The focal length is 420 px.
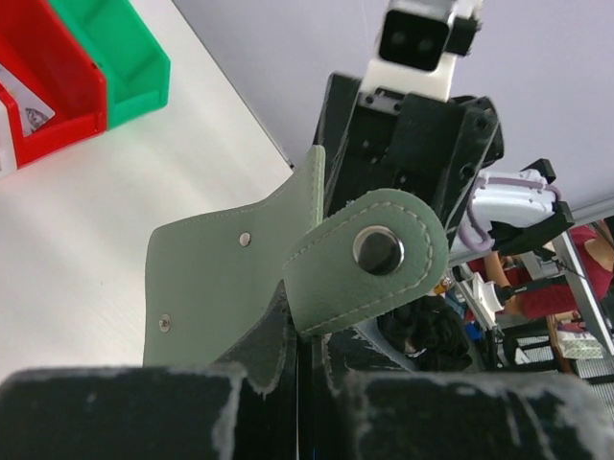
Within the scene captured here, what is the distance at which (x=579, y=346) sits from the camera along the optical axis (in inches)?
116.97

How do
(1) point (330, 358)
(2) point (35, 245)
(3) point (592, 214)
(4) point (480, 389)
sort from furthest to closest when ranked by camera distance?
(3) point (592, 214), (2) point (35, 245), (1) point (330, 358), (4) point (480, 389)

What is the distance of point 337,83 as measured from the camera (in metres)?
0.265

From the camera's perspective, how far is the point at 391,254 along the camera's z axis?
0.094 meters

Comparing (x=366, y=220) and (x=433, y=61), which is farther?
(x=433, y=61)

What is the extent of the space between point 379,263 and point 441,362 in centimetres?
96.8

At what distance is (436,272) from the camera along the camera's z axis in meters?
0.090

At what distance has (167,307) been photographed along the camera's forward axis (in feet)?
0.679

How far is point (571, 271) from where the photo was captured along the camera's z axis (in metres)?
1.014

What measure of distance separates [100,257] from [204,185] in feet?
0.703

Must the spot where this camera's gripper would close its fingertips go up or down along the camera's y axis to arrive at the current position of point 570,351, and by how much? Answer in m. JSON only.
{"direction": "down", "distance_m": 0.873}

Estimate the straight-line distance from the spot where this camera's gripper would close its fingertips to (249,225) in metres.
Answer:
0.044

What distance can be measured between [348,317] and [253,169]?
2.223 feet

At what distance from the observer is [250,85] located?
34.35 inches

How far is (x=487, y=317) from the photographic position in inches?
60.40

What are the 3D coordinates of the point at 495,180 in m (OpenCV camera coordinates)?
(0.214, -0.056, 0.468)

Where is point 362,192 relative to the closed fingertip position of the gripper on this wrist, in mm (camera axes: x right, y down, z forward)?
(39, -46, 142)

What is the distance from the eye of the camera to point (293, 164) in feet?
3.102

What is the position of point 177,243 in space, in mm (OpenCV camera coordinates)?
(-65, 7, 209)

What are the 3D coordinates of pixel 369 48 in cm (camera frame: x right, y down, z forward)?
(11.6, -33.6, 76.4)

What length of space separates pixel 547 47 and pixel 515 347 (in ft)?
14.406

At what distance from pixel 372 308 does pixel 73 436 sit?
0.243 feet

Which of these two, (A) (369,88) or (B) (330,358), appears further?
(A) (369,88)

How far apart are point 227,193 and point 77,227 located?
0.259m

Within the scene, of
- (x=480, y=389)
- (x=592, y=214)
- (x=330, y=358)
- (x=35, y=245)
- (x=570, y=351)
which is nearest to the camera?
(x=480, y=389)

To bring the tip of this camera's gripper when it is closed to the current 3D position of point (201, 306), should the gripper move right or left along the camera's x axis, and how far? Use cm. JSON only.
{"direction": "left", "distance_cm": 4.8}

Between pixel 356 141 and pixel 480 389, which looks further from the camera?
pixel 356 141
